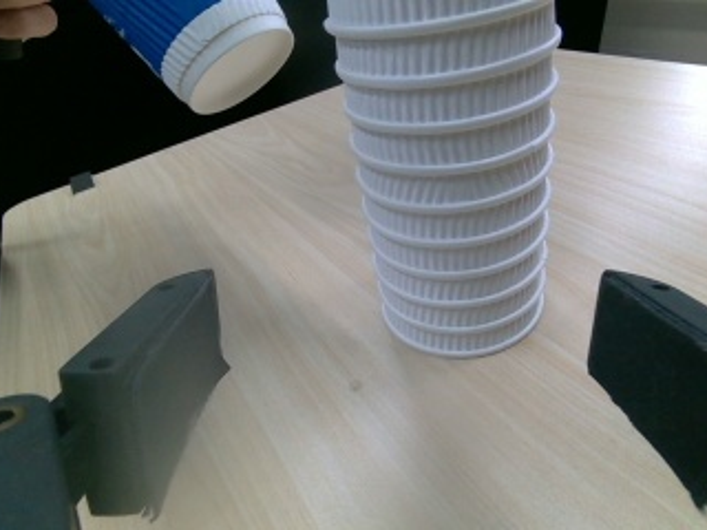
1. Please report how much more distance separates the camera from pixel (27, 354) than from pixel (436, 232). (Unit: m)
~0.094 metres
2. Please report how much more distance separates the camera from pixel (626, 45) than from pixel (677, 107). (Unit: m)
~1.155 metres
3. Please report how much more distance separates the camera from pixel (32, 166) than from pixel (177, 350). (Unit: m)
~0.997 metres
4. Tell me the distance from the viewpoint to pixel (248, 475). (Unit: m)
~0.183 metres
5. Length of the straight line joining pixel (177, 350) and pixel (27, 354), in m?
~0.249 metres
